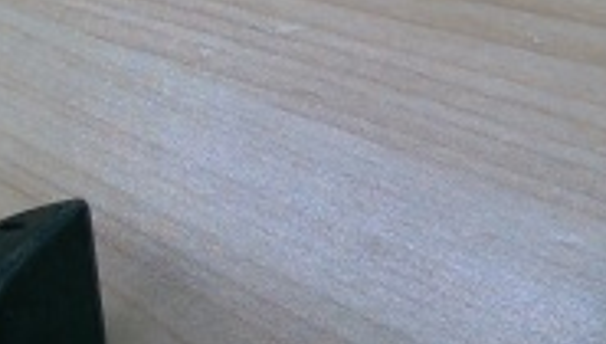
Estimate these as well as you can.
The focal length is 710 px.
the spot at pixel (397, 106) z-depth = 118 millimetres
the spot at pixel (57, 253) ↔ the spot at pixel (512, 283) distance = 62 millimetres
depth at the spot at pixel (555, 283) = 101 millimetres
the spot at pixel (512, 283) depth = 102 millimetres
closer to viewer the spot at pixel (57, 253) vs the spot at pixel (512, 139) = the spot at pixel (57, 253)
